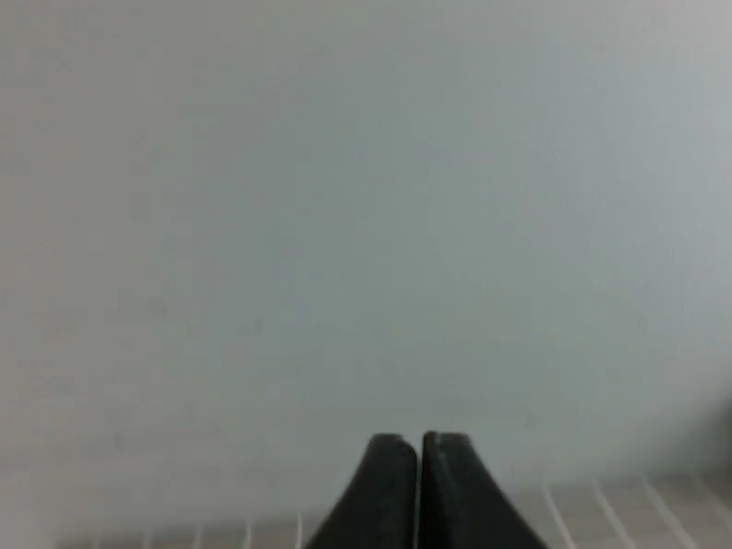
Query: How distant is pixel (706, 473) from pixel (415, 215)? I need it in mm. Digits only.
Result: 397
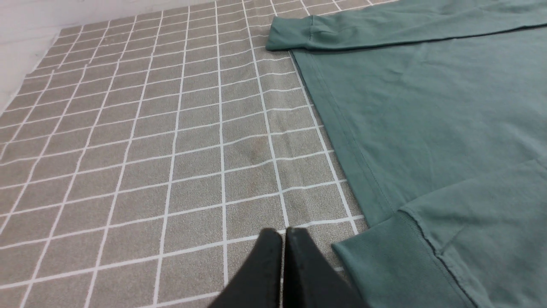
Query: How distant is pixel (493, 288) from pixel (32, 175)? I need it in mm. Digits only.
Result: 408
